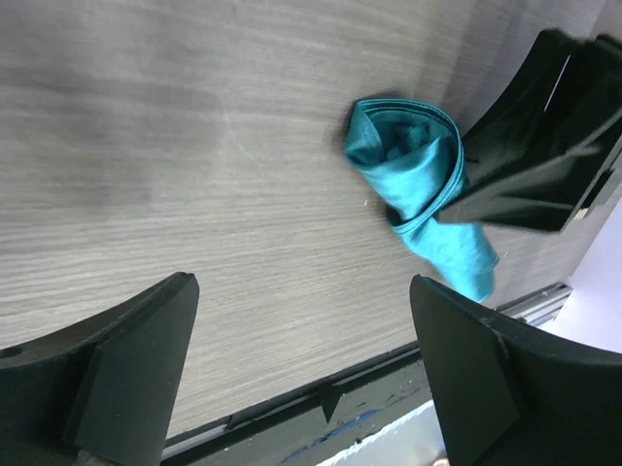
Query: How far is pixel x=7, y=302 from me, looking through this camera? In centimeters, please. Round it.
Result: 16 cm
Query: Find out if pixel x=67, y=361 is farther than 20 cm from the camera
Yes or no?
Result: No
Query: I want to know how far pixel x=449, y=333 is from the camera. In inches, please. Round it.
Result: 4 in
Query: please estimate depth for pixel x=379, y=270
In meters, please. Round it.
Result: 0.31 m
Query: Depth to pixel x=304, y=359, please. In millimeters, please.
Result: 312 mm
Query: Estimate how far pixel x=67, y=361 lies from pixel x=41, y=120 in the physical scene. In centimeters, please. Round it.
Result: 11 cm
